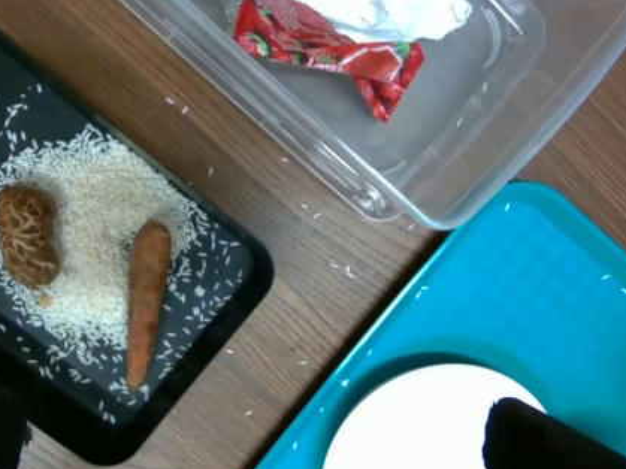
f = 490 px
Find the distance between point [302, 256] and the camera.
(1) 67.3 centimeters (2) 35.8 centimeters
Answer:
2
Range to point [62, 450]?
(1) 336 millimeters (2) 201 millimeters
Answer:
1
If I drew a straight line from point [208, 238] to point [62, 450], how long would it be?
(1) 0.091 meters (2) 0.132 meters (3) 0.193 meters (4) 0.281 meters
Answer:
3
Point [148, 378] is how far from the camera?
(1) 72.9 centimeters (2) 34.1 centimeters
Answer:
2
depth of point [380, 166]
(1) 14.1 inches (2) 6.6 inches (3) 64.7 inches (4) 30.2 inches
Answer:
1
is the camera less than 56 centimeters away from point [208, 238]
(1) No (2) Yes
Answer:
2
